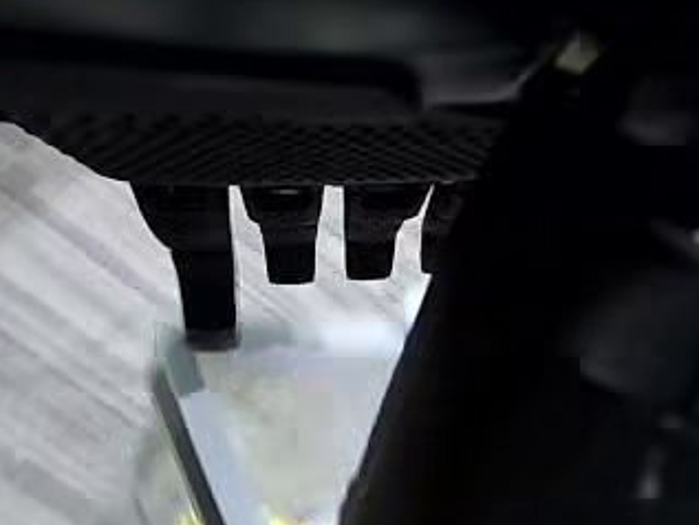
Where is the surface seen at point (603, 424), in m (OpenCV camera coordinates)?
(0.023, 0.015, 0.060)

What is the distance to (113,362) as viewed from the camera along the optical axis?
2.445 ft

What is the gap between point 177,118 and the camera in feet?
0.220

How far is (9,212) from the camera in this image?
2.537 ft

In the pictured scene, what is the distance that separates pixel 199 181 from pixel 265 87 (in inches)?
1.14

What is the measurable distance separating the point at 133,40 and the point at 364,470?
0.053 meters

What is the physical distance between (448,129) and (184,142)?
2.8cm

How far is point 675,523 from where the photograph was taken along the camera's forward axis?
0.206 feet

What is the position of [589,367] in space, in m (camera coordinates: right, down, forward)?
(0.021, 0.009, 0.059)

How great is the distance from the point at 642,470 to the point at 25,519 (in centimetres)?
68.6

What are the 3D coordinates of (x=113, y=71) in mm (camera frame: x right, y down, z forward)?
(-20, -16, 59)

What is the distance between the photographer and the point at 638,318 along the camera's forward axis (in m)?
0.058

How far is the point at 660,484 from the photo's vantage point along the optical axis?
61 mm

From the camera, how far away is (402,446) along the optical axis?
71 millimetres

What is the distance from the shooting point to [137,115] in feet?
0.223

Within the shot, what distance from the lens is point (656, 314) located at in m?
0.058

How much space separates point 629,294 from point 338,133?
32 millimetres

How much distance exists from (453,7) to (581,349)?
0.098 ft
